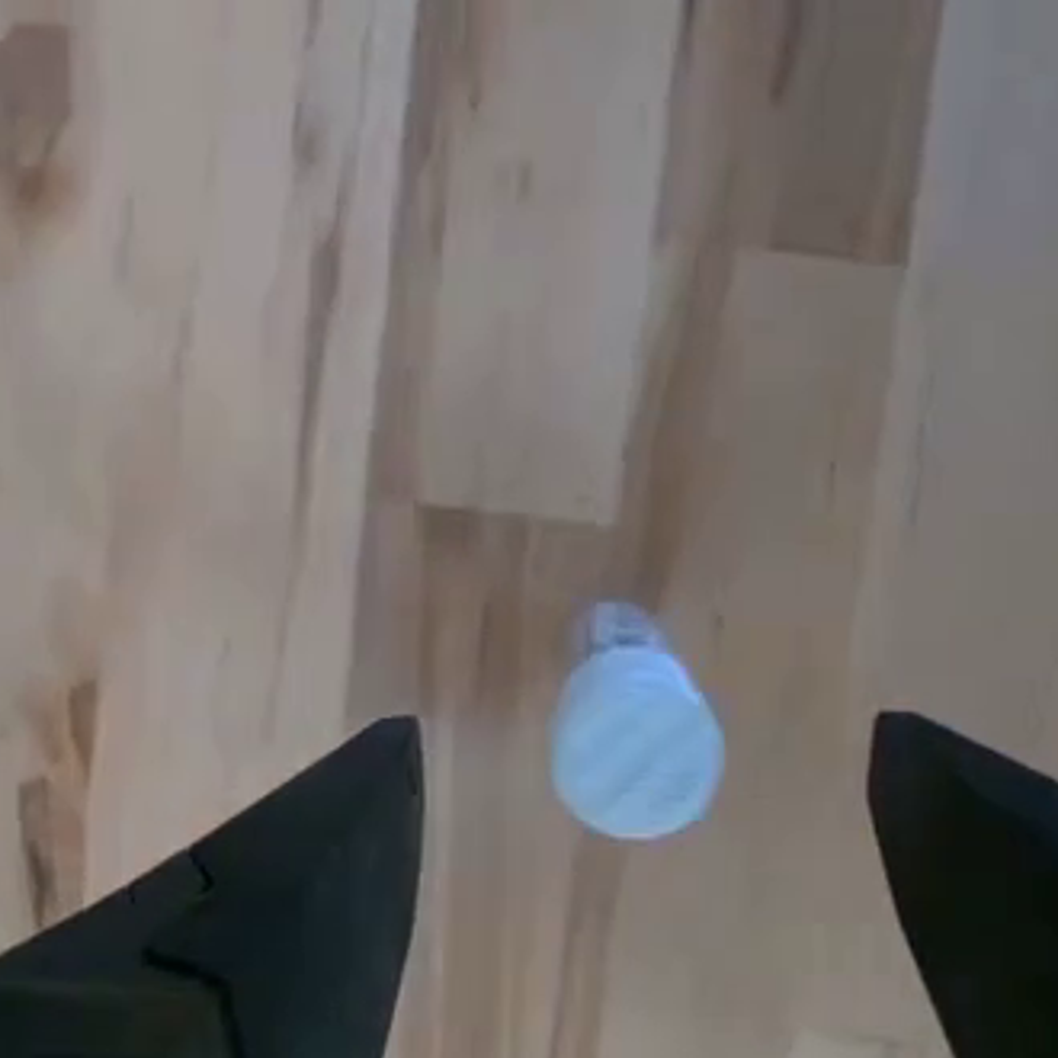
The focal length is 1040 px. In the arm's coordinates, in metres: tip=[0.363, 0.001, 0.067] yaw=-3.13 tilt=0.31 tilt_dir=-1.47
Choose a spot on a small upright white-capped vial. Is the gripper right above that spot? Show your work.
Small upright white-capped vial: at (636, 745)
Going straight down, the gripper lands at: (666, 751)
Offset right in the picture ≈ -0.004 m
Offset up in the picture ≈ 0.003 m
Picture right, in the arm's axes = (cos(yaw), sin(yaw)) = (cos(-3.13), sin(-3.13)) = (-1.000, -0.012)
Picture up, in the arm's axes = (-sin(yaw), cos(yaw)) = (0.012, -1.000)
Move = offset right × picture right + offset up × picture up = -0.004 × (-1.000, -0.012) + 0.003 × (0.012, -1.000) = (0.004, -0.003) m
New position = tip + move = (0.363, 0.001) + (0.004, -0.003) = (0.367, -0.002) m
Length of the move = √(0.004² + (-0.003)²) = 0.005 m
Lined up (within 0.02 m)? 0.005 < 0.02, so yes
